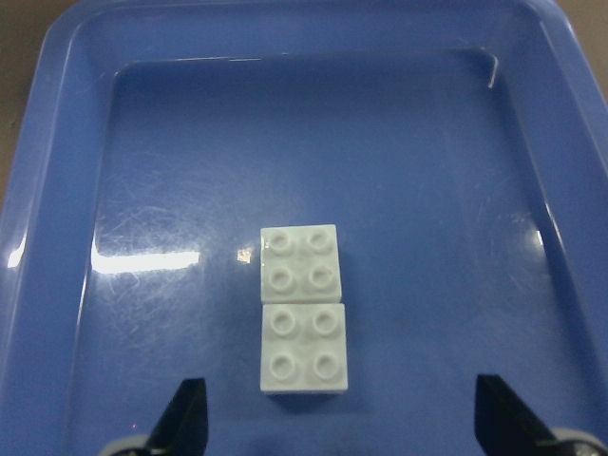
the block at (302, 334) left-right relation to gripper: left
TCP vertical move in camera frame for the block at (302, 334): up
the block at (302, 334) along-axis offset from fingertips: 1 cm
